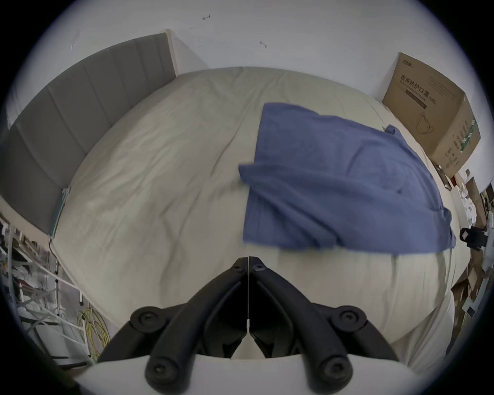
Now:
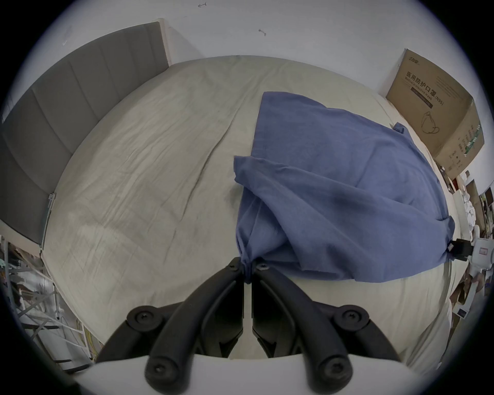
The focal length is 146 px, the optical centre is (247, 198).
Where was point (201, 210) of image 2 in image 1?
[215, 194]
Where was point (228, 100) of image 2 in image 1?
[234, 110]
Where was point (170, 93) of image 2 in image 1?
[181, 102]
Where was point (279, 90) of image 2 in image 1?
[278, 100]
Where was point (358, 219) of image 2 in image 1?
[343, 203]
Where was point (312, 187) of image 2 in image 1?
[302, 177]
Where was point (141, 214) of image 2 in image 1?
[163, 199]
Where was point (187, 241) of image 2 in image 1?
[203, 217]
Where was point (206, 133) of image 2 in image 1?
[216, 138]
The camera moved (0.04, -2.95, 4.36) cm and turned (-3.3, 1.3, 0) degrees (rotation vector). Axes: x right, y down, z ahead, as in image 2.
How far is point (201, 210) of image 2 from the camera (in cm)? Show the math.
In image 1: (215, 194)
Lens distortion: small
With the camera's turn undone = (215, 194) rotated by (3.3, -1.3, 0) degrees = (211, 186)
Parallax in y = 186 − 210 = -24 px
Pixels from centre = 186 − 198 = -12 px
Depth = (focal length × move down − pixels from centre × move ahead) ÷ parallax = (146 × (-2.95) − (-12) × 4.36) ÷ (-24) = (-430.7 − (-52.32)) ÷ (-24) = -378.38 ÷ (-24) = 15.8 cm
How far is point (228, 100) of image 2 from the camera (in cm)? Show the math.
In image 1: (234, 110)
Lens distortion: too large to triangulate
Depth ≈ 26.4 cm
